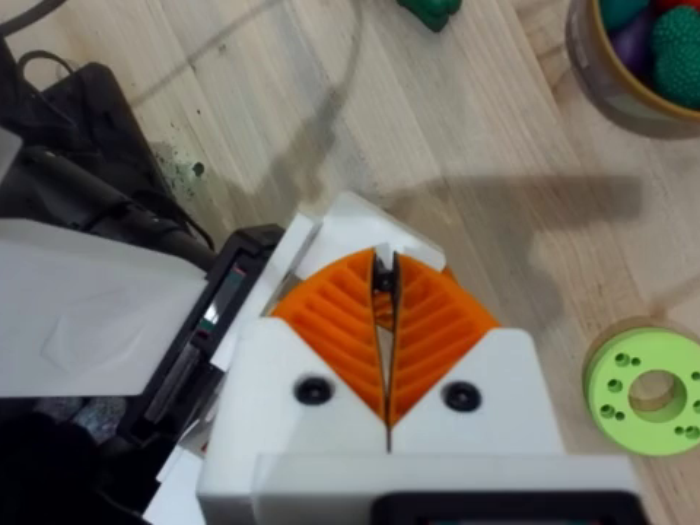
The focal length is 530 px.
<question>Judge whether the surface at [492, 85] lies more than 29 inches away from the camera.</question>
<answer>No.</answer>
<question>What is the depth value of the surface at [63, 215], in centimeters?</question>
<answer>Approx. 23.3 centimeters.</answer>
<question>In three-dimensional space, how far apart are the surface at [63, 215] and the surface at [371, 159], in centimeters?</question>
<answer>Approx. 21.9 centimeters.</answer>
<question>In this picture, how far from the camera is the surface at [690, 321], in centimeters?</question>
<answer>Approx. 36.9 centimeters.</answer>
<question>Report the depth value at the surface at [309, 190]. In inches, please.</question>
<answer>Approx. 16.0 inches.</answer>
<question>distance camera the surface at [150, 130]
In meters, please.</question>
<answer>Approx. 0.423 meters.</answer>
